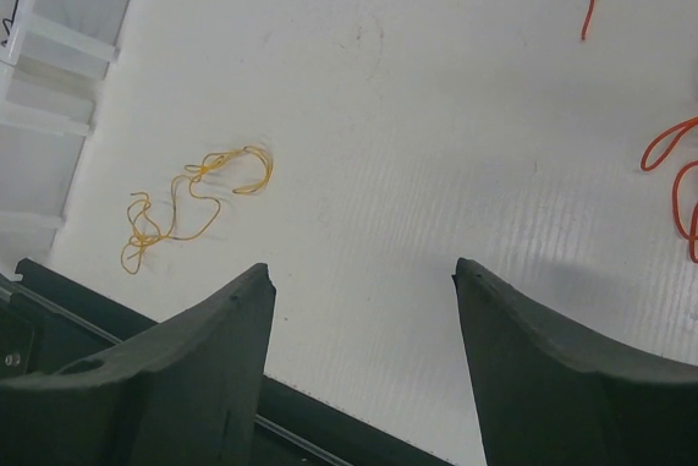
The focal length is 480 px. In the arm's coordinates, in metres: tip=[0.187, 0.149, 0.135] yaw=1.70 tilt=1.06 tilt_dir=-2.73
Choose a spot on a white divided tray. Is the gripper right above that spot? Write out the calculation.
White divided tray: pixel (53, 10)
Where the gripper would land: (471, 267)
Gap right in the image ≈ -0.307 m
Gap up in the image ≈ 0.198 m
Image right, in the arm's axes = (cos(yaw), sin(yaw)) = (cos(1.70), sin(1.70)) = (-0.129, 0.992)
Image up, in the arm's axes = (-sin(yaw), cos(yaw)) = (-0.992, -0.129)
Move = gap right · image right + gap up · image up = -0.307 · (-0.129, 0.992) + 0.198 · (-0.992, -0.129) = (-0.157, -0.330) m
Target = tip + move = (0.187, 0.149) + (-0.157, -0.330) = (0.030, -0.181) m
Distance to move = √((-0.157)² + (-0.330)²) = 0.365 m
Lined up (within 0.02 m)? 0.365 ≥ 0.02, so no
